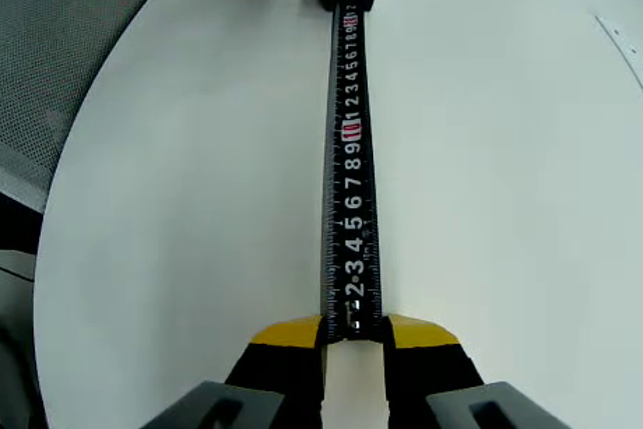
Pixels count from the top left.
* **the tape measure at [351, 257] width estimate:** 2.3 centimetres
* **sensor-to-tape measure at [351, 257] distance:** 12.3 centimetres
